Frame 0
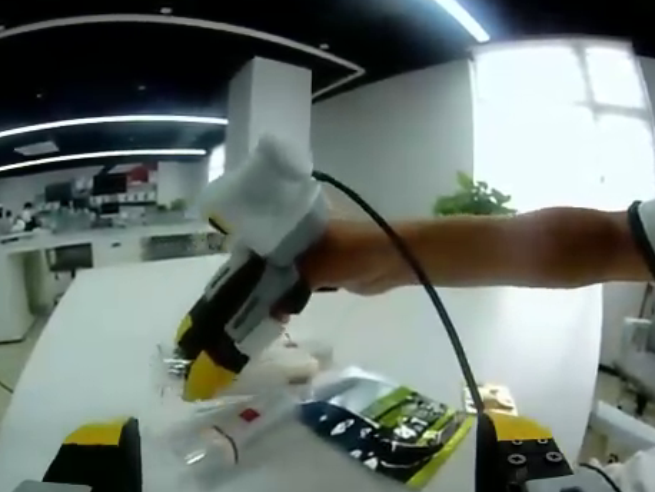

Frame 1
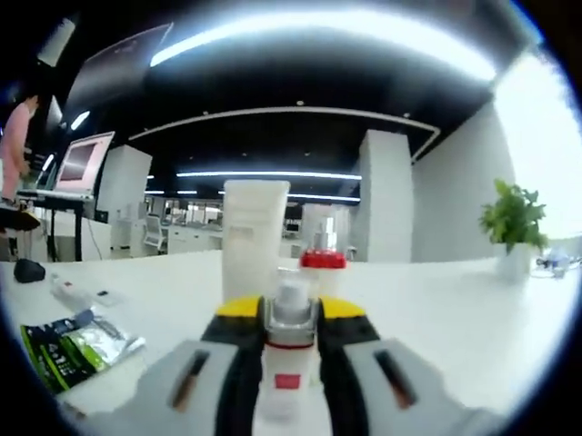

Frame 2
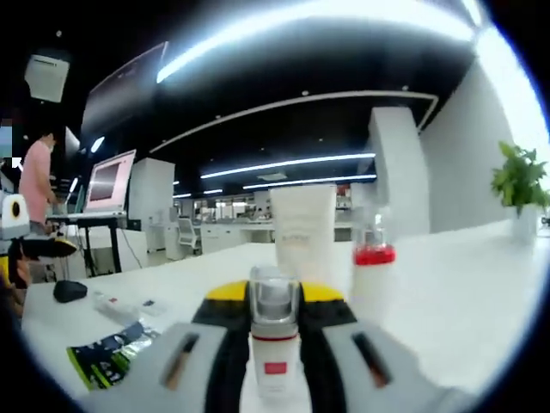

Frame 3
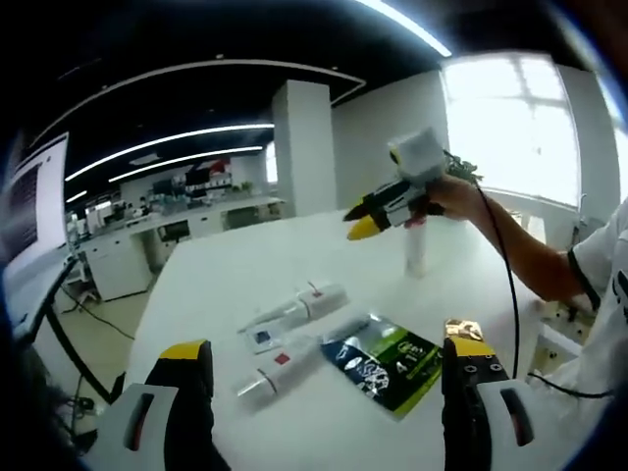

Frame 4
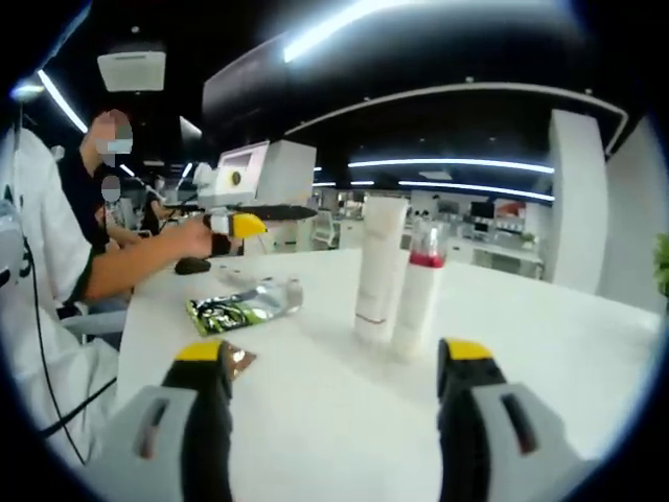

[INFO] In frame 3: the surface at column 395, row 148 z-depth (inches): 9.7
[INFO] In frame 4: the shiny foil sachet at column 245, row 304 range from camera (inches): 13.1
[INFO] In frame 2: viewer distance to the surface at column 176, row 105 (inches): 92.2
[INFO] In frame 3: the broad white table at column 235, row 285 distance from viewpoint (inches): 17.6
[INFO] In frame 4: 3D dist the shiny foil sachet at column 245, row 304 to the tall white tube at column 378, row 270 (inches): 8.8
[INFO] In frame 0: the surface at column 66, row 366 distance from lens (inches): 10.2
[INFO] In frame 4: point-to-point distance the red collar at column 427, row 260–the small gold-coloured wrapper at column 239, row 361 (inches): 9.0
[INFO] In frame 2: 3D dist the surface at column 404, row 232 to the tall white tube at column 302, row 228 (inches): 107.1
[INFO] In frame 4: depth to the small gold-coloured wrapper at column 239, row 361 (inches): 7.9
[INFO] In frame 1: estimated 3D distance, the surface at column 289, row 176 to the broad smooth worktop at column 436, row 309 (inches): 192.5
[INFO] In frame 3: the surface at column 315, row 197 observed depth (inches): 117.9
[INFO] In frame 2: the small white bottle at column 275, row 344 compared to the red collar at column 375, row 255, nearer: small white bottle
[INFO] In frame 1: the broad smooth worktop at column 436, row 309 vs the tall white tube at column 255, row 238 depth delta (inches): 4.5
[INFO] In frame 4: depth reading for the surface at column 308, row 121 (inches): 144.5
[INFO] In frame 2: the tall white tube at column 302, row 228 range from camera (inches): 5.9
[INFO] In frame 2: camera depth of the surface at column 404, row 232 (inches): 82.3
